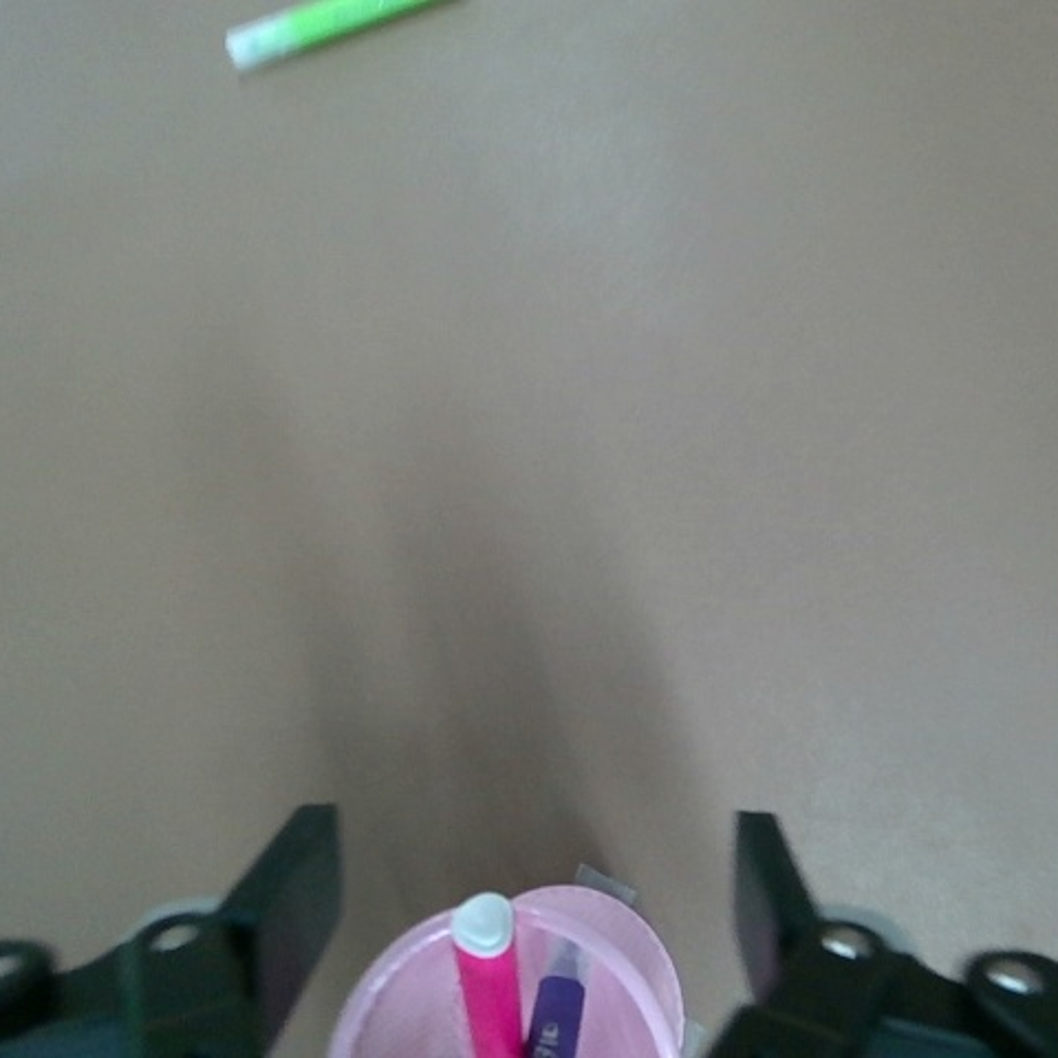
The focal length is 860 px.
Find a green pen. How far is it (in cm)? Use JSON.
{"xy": [296, 38], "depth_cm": 43.2}
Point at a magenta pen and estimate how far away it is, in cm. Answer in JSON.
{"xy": [483, 924], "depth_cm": 16.7}
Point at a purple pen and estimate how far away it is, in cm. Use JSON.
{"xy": [556, 1019], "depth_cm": 20.3}
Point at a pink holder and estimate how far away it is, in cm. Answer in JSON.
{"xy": [404, 1012], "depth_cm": 21.2}
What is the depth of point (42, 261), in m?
0.417
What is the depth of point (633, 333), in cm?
36.6
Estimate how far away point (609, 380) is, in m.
0.361
